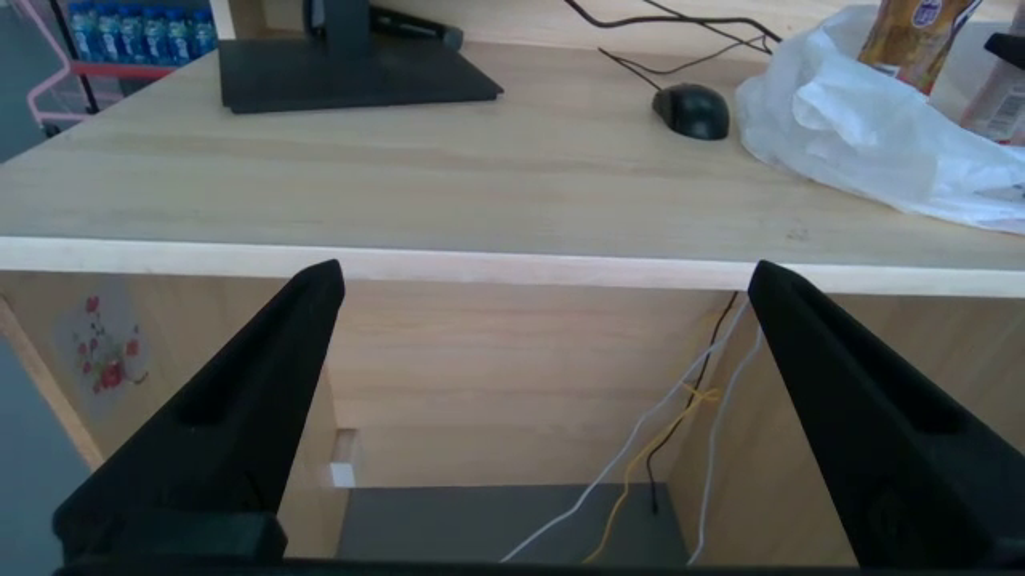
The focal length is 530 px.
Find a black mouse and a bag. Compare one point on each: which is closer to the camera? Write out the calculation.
Black mouse: at (692, 109), depth ≈ 42.9 cm
Bag: at (838, 122), depth ≈ 30.4 cm
Comparison: 30.4 < 42.9
Answer: bag
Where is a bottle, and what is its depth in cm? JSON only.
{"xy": [180, 34], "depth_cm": 147.6}
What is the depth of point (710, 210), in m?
0.327
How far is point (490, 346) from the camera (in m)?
0.931
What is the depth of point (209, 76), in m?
0.450
